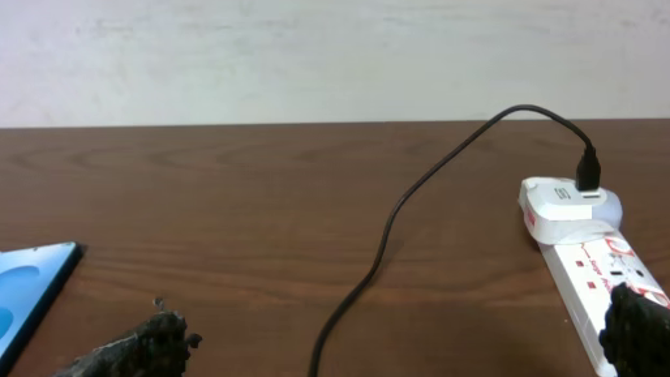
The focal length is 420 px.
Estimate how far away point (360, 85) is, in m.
0.59
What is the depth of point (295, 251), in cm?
37.8
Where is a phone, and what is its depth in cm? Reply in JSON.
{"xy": [13, 287], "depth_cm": 33.7}
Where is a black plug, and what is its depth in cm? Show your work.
Location: (587, 181)
Edges: (587, 146), (587, 191)
Size in the image = 191 - 146 = 45 px
Physical size: about 3.6 cm
Distance = focal length * physical size / size in the image = 420 * 3.6 / 45 = 33.6 cm
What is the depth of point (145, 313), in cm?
32.0
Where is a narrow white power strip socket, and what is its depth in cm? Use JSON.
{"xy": [572, 217], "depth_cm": 32.2}
